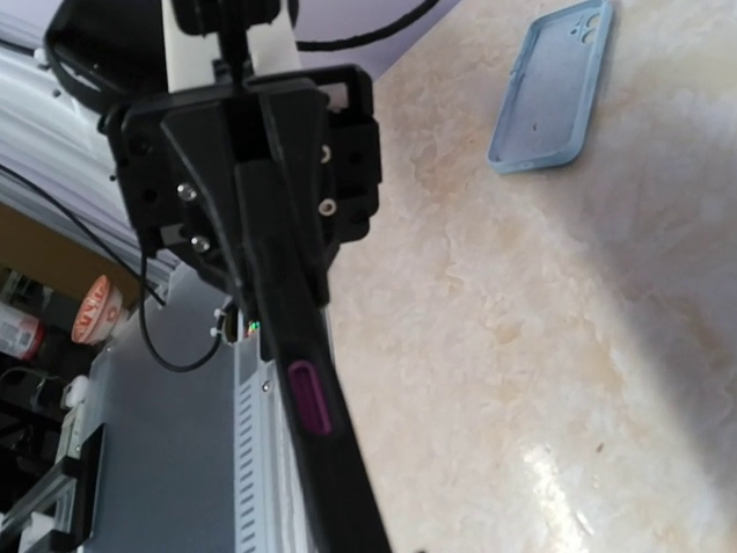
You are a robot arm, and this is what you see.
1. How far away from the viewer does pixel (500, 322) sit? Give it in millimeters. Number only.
354
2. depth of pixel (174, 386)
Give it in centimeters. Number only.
64.4
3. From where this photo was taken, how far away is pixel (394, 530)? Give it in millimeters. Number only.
337
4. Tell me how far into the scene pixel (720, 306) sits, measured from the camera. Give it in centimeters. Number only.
25.7
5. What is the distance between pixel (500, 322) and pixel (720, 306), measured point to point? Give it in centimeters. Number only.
13.2
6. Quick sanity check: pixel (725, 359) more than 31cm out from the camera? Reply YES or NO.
NO
